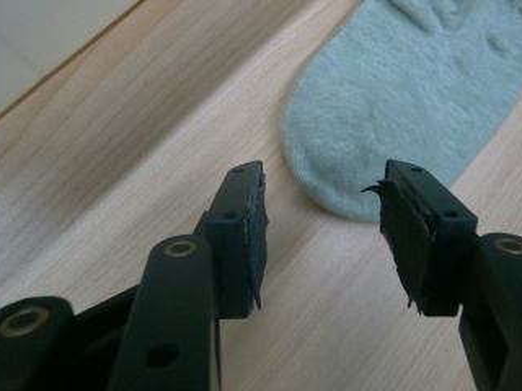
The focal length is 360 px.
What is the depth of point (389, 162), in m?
0.11
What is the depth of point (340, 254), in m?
0.14
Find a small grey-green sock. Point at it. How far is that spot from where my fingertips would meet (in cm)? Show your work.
Where the fingertips would meet: at (330, 219), depth ~ 11.4 cm
Small grey-green sock: at (411, 85), depth ~ 14.9 cm
Forward = object depth - fingertip depth = 14.9 - 11.4 = 3.5 cm
Right of the fingertips ~ 3.8 cm
Down from the fingertips ~ -5.4 cm
Total distance = sqrt(forward**2 + right**2 + down**2) = sqrt(3.5**2 + 3.8**2 + (-5.4)**2) = 7.5 cm
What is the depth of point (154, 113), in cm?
13.1
